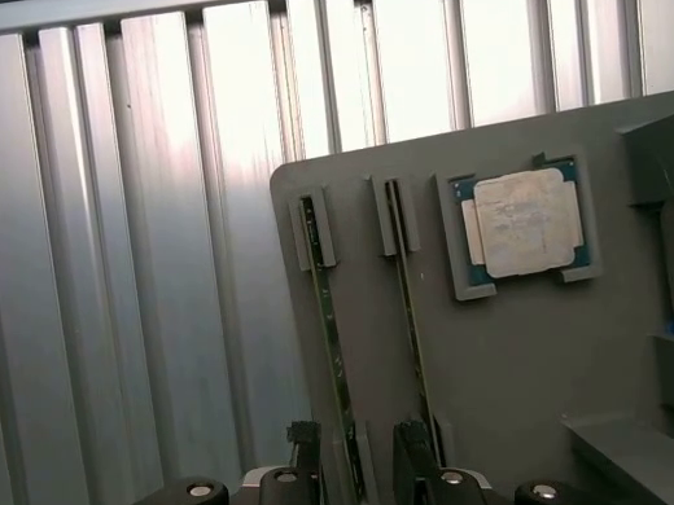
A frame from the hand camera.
| the grey holder tray located at (528, 390) depth from viewpoint | 23.7 centimetres |
| estimated depth of point (105, 128) | 24.6 centimetres |
| the processor located at (528, 222) depth (from camera) | 22.3 centimetres |
| est. distance the processor located at (528, 222) to point (105, 128) | 20.1 centimetres |
| the ram located at (332, 338) depth | 22.4 centimetres |
| line length the grey holder tray located at (528, 390) to point (545, 140) | 11.5 centimetres |
| depth of point (634, 232) | 23.6 centimetres |
| estimated depth of point (545, 140) | 23.7 centimetres |
